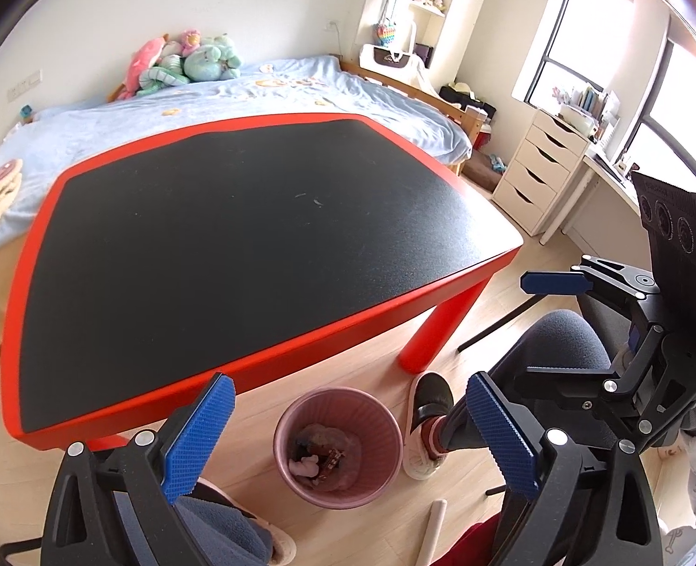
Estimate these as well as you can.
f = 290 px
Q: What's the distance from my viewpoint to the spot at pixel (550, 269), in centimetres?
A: Around 124.6 cm
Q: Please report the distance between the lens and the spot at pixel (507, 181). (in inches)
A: Around 54.8 in
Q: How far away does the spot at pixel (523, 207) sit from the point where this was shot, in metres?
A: Around 1.360 m
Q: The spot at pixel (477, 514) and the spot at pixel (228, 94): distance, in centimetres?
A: Around 152.5 cm
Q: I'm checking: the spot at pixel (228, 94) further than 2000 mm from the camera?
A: No
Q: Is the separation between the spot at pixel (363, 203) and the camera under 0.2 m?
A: No
